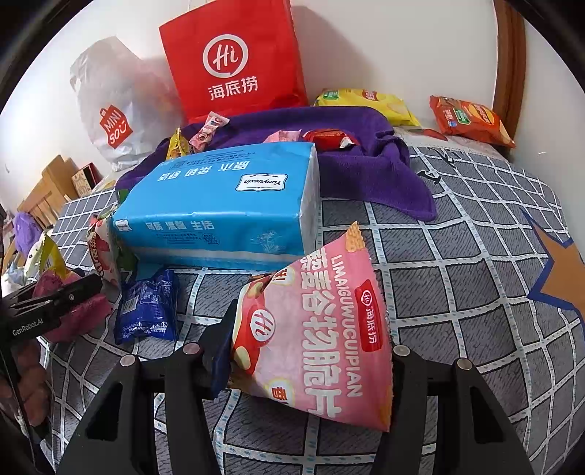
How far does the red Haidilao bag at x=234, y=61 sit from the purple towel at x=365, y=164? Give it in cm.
Roughly 30.1 cm.
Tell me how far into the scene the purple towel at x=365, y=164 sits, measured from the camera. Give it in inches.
It's roughly 6.5 in from the lens.
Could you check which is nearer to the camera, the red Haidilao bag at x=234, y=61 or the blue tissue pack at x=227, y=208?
Pretty sure it's the blue tissue pack.
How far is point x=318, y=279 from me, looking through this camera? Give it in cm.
I'd say 8.5 cm.
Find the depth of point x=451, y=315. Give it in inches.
About 4.3 in.
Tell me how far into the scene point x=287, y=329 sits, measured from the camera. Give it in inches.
3.0 in from the camera.
